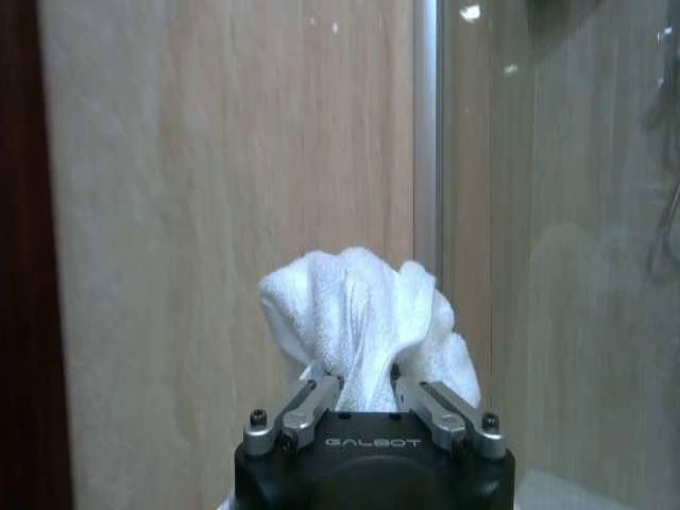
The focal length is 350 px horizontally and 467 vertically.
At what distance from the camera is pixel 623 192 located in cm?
45.0

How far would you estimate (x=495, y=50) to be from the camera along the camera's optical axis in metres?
0.54

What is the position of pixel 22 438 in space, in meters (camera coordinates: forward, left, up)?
(0.218, 0.204, -0.085)

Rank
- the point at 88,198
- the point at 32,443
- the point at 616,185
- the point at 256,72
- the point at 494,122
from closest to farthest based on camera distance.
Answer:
1. the point at 32,443
2. the point at 88,198
3. the point at 256,72
4. the point at 616,185
5. the point at 494,122

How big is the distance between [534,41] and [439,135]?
0.540 ft

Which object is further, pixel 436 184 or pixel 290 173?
pixel 436 184

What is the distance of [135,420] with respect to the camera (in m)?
0.28

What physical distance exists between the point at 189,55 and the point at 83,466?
262 mm

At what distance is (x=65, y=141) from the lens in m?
0.24

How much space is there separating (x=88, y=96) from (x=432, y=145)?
47.7 cm

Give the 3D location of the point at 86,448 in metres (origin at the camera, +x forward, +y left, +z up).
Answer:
(0.256, 0.193, -0.106)

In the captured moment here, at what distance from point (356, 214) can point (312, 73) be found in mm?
147

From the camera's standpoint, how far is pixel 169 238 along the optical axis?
295 millimetres

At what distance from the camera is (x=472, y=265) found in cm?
56.9

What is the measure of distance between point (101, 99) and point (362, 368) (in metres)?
0.24

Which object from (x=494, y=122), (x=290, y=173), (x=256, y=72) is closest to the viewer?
(x=256, y=72)

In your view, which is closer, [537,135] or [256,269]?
[256,269]

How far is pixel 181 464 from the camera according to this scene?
309 mm

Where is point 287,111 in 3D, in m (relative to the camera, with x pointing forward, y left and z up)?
(0.384, 0.063, 0.125)

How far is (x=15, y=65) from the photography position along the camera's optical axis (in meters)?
0.21

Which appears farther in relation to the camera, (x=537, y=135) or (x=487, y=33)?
(x=487, y=33)

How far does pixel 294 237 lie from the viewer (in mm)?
397

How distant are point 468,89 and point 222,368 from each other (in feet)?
1.63
